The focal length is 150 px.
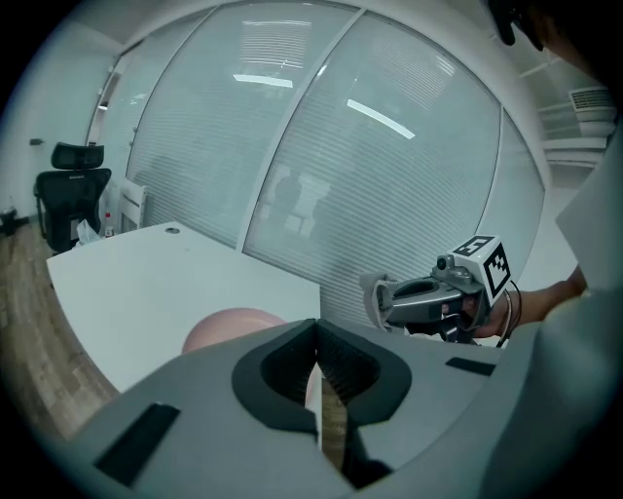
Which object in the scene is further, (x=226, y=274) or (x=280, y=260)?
(x=280, y=260)

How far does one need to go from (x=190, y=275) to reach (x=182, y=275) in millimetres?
23

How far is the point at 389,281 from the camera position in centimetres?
16.2

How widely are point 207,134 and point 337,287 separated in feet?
2.928

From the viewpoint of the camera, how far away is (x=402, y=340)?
2.54 inches

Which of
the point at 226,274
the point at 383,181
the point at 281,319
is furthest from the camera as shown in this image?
the point at 383,181

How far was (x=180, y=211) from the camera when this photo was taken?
554mm

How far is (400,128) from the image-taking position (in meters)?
0.442

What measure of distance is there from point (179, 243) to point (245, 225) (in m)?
0.272

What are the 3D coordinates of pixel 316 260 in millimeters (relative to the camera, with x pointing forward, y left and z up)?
(621, -13, -48)

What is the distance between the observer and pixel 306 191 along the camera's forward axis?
537mm

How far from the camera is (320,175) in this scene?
518mm

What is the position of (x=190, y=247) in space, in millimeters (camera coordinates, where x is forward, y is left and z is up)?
(462, 466, 9)

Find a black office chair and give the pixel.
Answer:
(69, 189)

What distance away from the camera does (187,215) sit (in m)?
0.561

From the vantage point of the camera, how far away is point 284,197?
1.788 ft

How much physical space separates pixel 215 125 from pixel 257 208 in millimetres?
425

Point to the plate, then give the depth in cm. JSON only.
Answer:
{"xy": [228, 326], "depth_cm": 27.8}

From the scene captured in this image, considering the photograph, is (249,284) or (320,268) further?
(320,268)
